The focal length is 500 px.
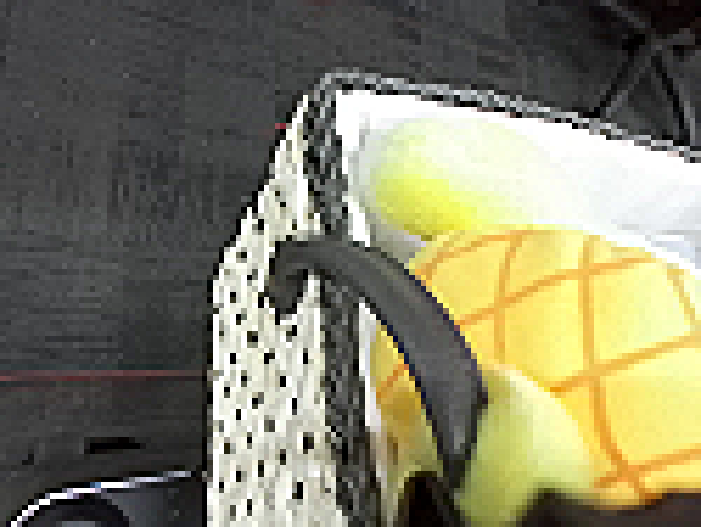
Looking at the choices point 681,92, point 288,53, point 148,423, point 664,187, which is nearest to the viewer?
point 664,187

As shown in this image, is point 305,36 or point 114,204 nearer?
point 114,204

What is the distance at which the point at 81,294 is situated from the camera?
28.54 inches

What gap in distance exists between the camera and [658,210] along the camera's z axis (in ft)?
1.151

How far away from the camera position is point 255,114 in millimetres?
920

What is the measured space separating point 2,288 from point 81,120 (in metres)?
0.273

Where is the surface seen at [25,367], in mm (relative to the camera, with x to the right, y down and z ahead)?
(-426, 137, 675)

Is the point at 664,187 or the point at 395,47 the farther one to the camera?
the point at 395,47

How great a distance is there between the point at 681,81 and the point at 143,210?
4.979ft

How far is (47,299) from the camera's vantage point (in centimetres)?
70.5

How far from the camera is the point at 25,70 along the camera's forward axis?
76.4 centimetres

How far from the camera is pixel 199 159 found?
2.796 feet

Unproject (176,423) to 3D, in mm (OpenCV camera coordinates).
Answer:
(-253, 234, 740)

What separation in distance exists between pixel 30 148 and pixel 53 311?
0.237 meters

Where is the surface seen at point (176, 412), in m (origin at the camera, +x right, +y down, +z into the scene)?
(-0.254, 0.219, 0.743)

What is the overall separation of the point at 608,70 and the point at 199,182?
1.303 meters

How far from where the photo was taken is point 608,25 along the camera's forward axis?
61.25 inches

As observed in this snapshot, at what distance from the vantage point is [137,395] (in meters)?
0.726

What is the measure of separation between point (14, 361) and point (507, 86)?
3.851 ft

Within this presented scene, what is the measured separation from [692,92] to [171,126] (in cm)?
178.4

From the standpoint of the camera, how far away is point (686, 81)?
172.3 cm

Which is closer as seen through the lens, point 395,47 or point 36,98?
point 36,98

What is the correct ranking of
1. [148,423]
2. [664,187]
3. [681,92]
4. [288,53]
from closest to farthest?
[664,187], [148,423], [288,53], [681,92]
